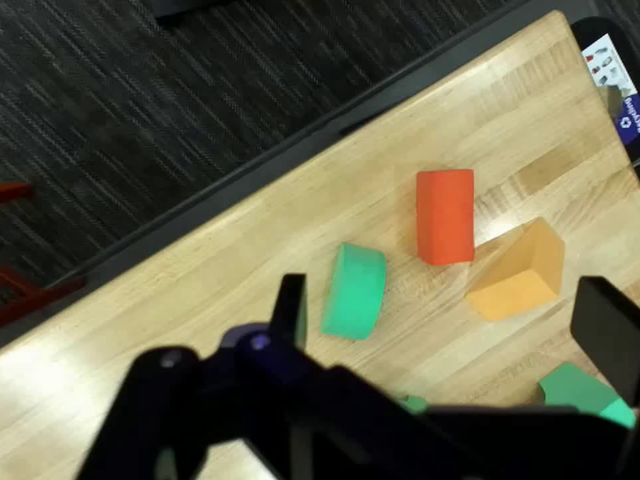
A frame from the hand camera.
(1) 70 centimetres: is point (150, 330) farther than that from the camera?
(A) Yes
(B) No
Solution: (B) No
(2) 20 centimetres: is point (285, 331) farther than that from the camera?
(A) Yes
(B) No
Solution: (B) No
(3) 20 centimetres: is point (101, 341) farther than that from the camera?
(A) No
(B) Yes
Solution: (B) Yes
